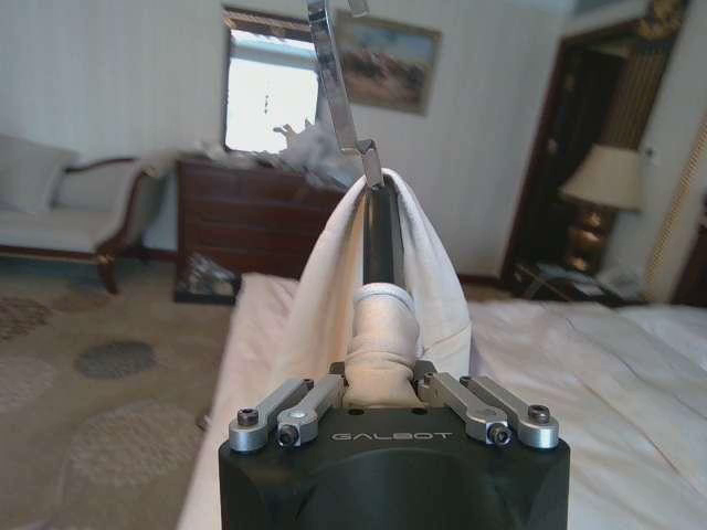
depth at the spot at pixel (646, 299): 2.34 metres
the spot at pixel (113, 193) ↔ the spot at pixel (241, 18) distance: 1.52 metres
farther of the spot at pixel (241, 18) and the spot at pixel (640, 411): The spot at pixel (241, 18)
